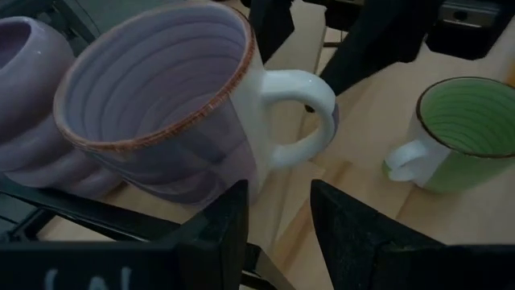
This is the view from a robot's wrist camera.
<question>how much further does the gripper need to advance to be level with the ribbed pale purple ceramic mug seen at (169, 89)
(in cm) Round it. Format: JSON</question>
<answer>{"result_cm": 5}</answer>
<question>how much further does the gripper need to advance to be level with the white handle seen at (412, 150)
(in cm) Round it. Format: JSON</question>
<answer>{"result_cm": 12}</answer>
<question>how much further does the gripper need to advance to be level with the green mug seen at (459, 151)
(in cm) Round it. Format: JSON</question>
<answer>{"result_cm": 9}</answer>
